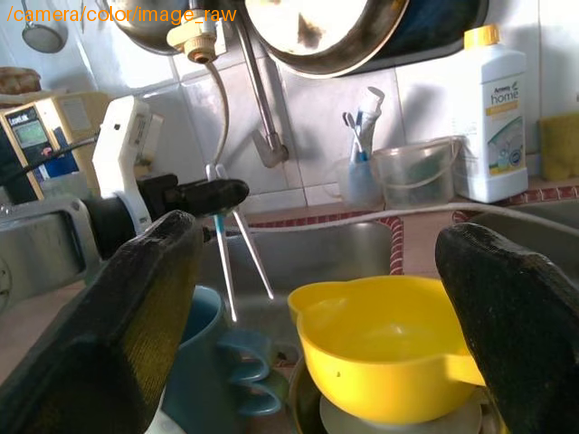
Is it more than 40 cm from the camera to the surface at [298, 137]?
Yep.
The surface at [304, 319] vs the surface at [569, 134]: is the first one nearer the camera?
Yep.
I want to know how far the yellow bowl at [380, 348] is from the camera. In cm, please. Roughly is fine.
24
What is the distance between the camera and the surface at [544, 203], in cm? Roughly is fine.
49
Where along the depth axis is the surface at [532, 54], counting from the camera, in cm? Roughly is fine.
50
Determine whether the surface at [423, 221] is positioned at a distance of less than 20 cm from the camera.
Nope.
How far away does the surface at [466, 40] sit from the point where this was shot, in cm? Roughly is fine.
47
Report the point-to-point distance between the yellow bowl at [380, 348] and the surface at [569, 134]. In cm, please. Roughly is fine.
46
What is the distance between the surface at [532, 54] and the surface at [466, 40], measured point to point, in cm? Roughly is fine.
11
